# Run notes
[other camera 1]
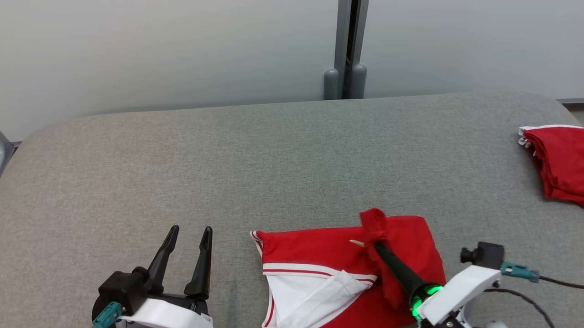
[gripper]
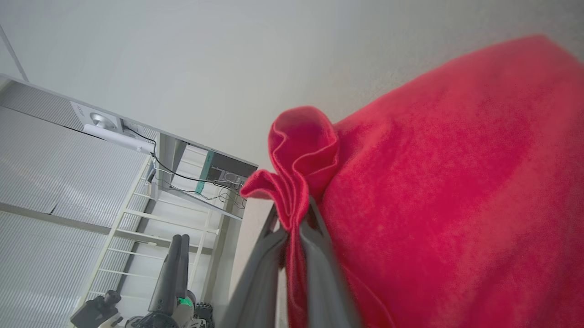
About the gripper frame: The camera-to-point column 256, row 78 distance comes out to 748 mm.
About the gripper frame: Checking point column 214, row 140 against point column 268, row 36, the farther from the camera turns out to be point column 214, row 140.
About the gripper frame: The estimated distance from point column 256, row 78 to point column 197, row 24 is 215 mm.
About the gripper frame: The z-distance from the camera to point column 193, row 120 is 921 mm.
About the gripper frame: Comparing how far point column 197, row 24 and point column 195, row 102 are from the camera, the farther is point column 195, row 102.
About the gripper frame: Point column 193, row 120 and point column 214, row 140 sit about 124 mm from each other.
